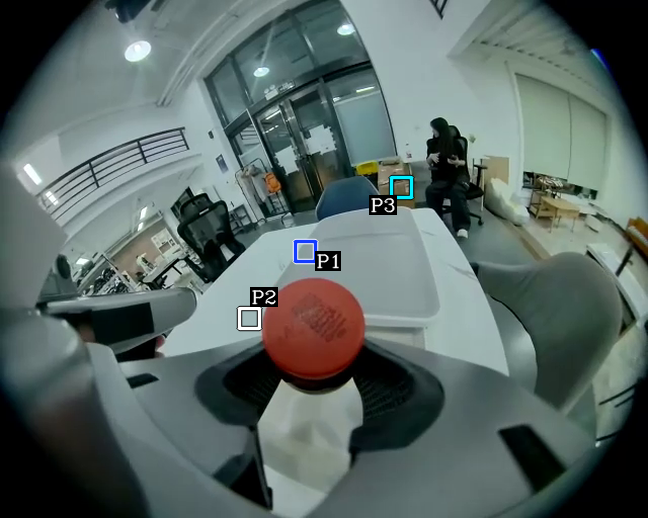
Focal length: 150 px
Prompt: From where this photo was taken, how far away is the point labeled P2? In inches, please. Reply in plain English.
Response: 12 inches, roughly.

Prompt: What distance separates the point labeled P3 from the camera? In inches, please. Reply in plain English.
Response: It's about 69 inches away.

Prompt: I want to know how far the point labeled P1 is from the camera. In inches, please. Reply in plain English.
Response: The camera is 10 inches from the point labeled P1.

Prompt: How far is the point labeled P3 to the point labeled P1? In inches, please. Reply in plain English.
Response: approx 82 inches

